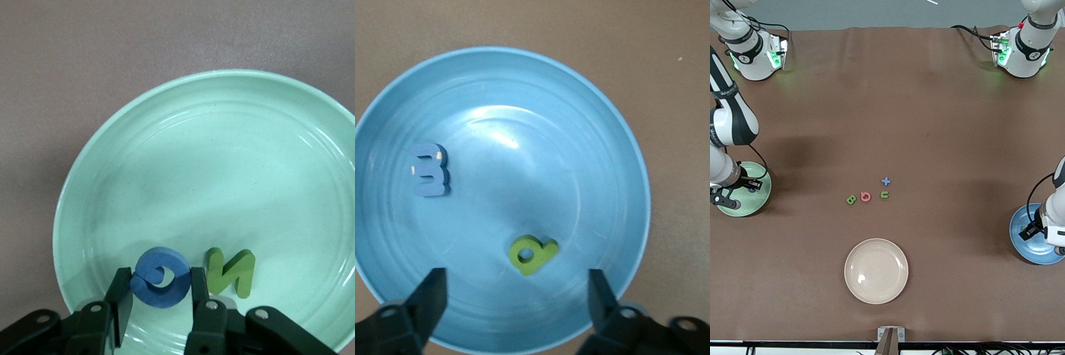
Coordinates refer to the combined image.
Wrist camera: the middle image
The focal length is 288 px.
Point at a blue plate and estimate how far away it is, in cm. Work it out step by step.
Location: (496, 96)
Endpoints: (368, 106), (623, 293)
Apparent size = √((623 − 368)² + (293 − 106)²) = 316 px
True size ≈ 19.8 cm
Depth = focal length × true size ÷ apparent size = 288 × 19.8 ÷ 316 = 18.0 cm
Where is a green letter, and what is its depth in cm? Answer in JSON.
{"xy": [533, 255], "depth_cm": 20.0}
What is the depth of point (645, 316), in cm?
10.9
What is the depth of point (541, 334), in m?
0.191
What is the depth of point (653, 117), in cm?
19.3
